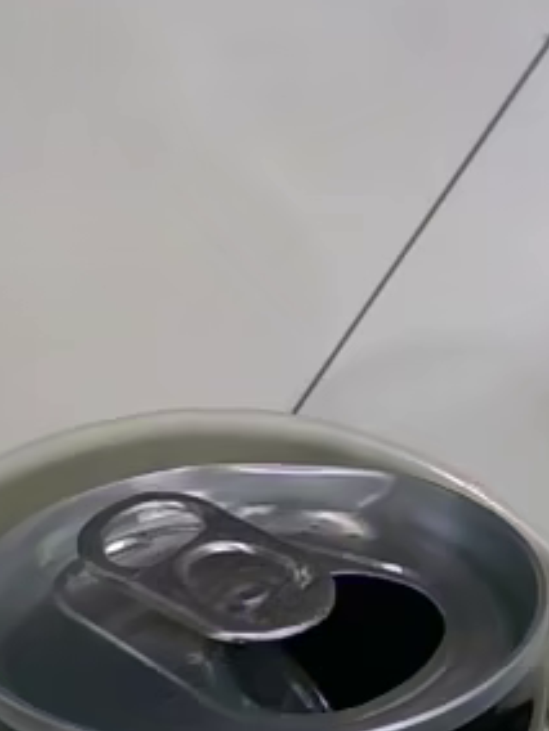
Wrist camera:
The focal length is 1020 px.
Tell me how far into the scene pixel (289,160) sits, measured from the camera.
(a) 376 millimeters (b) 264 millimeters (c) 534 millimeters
(c) 534 millimeters
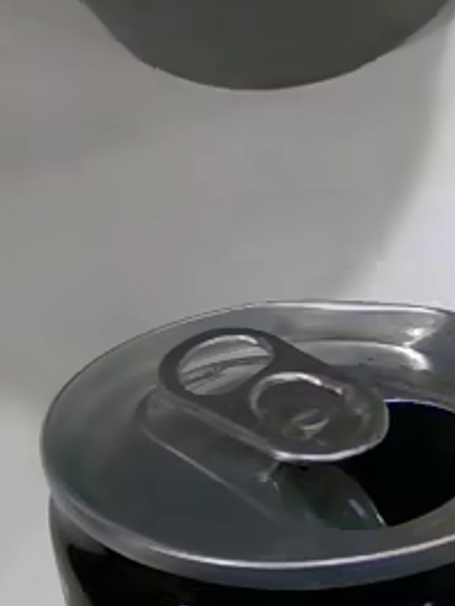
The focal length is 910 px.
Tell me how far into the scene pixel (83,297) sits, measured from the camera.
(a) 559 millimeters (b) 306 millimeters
(b) 306 millimeters
